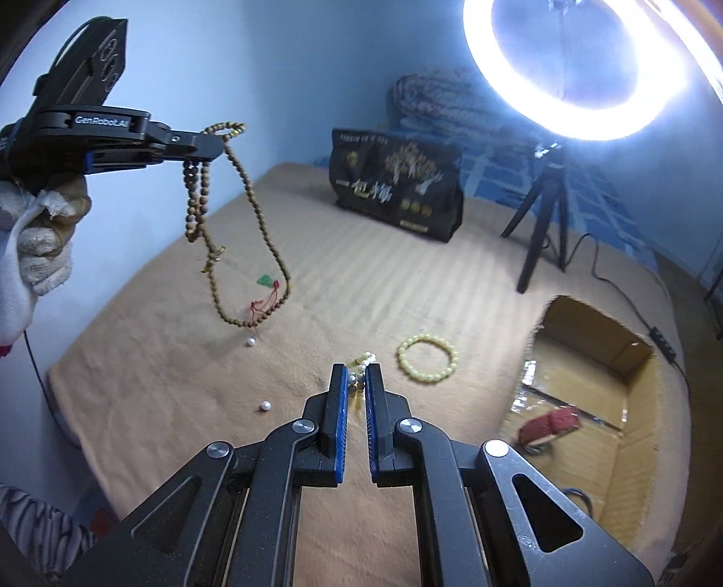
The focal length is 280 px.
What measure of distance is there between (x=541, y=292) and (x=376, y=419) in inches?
13.77

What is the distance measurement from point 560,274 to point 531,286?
76 mm

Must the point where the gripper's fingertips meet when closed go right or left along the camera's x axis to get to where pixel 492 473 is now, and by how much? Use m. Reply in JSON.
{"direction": "right", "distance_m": 0.034}

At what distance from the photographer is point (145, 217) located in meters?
0.40

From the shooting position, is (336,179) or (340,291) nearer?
(340,291)

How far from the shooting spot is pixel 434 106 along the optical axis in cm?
85.2

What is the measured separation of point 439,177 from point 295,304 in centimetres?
26.2

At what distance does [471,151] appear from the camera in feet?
2.50

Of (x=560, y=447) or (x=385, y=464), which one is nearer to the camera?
(x=385, y=464)

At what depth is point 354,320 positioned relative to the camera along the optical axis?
311 mm

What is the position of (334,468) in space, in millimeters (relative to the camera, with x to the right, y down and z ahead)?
(-6, 46, 66)

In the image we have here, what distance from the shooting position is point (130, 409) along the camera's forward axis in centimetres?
23.6

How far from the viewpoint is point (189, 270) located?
399 mm

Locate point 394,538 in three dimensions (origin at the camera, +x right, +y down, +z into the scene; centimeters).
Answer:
(3.0, 18.6, 15.6)

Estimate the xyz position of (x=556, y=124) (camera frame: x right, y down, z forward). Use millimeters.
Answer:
(234, -204, 210)

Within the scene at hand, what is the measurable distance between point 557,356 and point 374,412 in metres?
0.27

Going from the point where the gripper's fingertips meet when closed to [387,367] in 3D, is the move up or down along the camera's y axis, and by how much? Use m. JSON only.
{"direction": "down", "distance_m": 0.030}

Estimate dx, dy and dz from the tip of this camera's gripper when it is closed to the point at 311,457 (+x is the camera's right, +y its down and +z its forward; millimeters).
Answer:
(-14, 8, -59)

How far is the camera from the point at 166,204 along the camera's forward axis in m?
0.43

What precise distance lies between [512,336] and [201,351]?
36.3cm

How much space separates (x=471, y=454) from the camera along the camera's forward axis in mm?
68

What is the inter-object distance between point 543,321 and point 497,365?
0.08 metres

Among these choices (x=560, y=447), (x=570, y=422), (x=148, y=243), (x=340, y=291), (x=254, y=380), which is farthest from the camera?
(x=148, y=243)

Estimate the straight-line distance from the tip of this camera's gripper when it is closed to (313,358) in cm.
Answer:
15.9

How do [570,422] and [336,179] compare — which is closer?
[570,422]

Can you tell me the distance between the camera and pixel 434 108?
2.821ft

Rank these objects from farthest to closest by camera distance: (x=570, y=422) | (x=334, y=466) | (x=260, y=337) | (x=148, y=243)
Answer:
(x=148, y=243)
(x=260, y=337)
(x=570, y=422)
(x=334, y=466)
